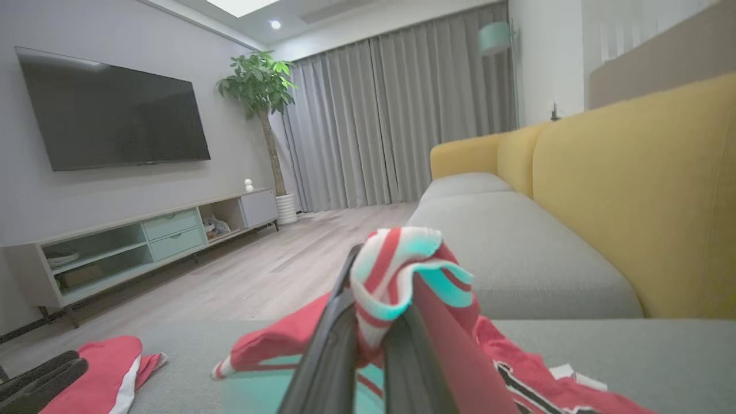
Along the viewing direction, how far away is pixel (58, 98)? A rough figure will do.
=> 5 ft.
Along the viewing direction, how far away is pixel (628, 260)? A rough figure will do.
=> 2 ft.
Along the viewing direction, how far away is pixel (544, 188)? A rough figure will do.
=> 4 ft.
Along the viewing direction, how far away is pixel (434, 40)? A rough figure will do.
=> 10 ft.
